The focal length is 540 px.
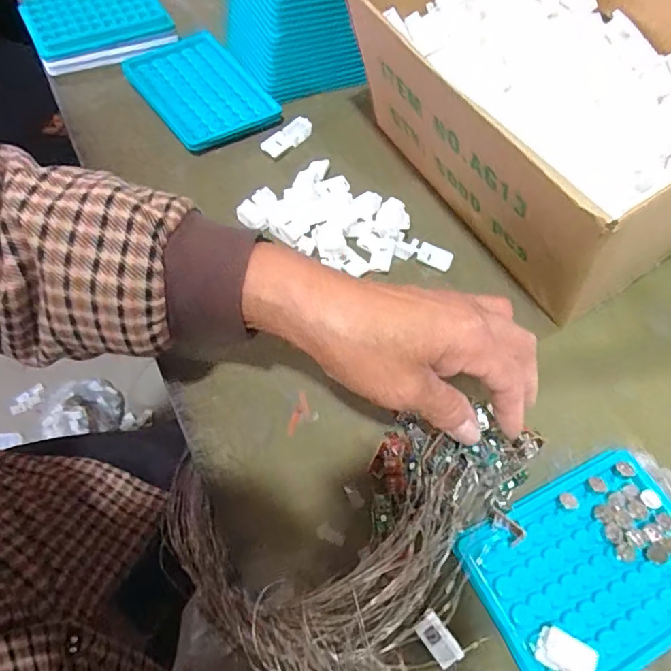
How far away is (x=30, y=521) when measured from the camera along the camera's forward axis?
1.349 feet

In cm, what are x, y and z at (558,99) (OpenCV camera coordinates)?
(17.8, -18.9, 43.3)

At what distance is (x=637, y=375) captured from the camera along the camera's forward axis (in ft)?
1.32

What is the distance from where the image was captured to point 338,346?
10.25 inches

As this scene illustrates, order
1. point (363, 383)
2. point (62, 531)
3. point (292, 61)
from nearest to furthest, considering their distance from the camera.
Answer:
point (363, 383), point (62, 531), point (292, 61)

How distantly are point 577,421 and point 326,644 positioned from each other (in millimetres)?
222

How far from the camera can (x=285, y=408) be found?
1.177 ft

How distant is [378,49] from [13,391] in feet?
3.38

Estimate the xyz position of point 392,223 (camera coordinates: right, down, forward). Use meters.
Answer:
(0.046, -0.091, 0.441)

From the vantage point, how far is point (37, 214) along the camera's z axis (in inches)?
9.81

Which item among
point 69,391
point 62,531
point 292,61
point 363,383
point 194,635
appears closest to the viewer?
point 363,383

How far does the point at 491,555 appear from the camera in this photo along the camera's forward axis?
0.31m

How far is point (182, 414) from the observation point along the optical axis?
1.177 feet

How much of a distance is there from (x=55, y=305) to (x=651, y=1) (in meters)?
0.47

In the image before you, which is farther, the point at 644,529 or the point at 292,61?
the point at 292,61

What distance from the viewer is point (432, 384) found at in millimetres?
281

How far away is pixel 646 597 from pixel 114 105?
0.58 metres

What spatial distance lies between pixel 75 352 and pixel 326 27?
37.8 centimetres

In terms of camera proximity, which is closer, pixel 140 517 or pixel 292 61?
pixel 140 517

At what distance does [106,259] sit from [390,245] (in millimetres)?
235

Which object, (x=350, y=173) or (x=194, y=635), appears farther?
(x=194, y=635)

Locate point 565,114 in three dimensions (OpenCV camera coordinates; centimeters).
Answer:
(18.4, -17.6, 43.3)

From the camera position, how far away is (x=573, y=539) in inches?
12.64
